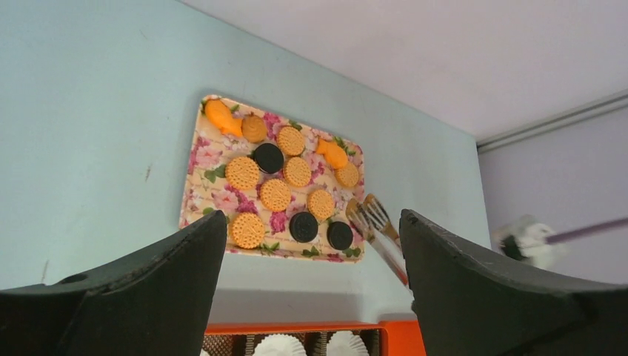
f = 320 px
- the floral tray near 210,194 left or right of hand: Left
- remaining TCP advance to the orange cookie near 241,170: 0.207 metres
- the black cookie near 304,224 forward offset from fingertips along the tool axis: 0.170 metres
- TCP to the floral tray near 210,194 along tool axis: 0.170 metres
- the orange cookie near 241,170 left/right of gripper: Left
